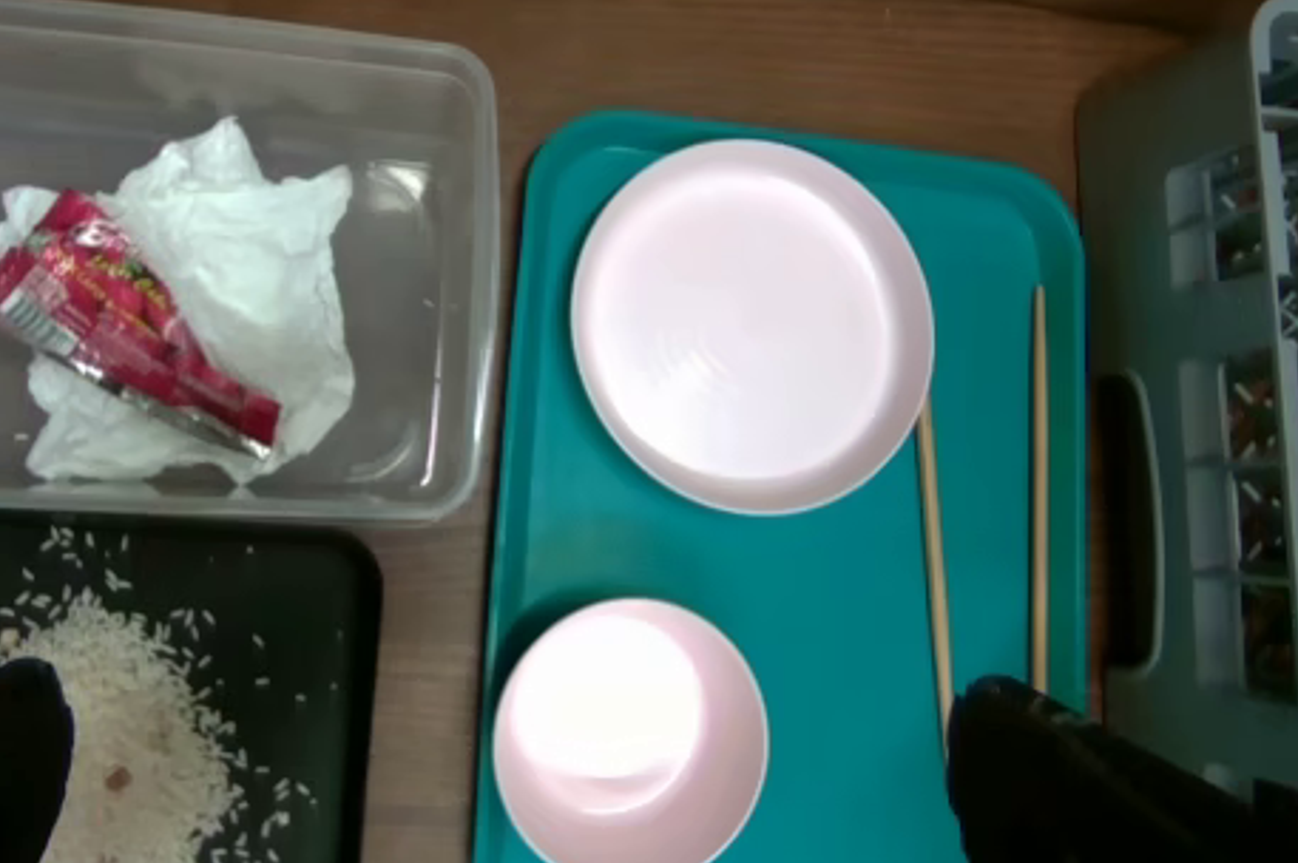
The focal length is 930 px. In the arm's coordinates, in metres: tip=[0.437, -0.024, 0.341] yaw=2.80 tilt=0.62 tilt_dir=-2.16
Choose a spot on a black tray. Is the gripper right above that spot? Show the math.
Black tray: pixel (288, 580)
Where the gripper would land: (383, 562)
Gap right in the picture ≈ -0.044 m
Gap up in the picture ≈ -0.008 m
Picture right, in the arm's axes = (cos(yaw), sin(yaw)) = (cos(2.80), sin(2.80)) = (-0.942, 0.335)
Picture up, in the arm's axes = (-sin(yaw), cos(yaw)) = (-0.335, -0.942)
Move = gap right × picture right + gap up × picture up = -0.044 × (-0.942, 0.335) + (-0.008) × (-0.335, -0.942) = (0.044, -0.007) m
Target = tip + move = (0.437, -0.024) + (0.044, -0.007) = (0.481, -0.031) m
Length of the move = √(0.044² + (-0.007)²) = 0.045 m
Lined up (within 0.02 m)? 0.045 ≥ 0.02, so no
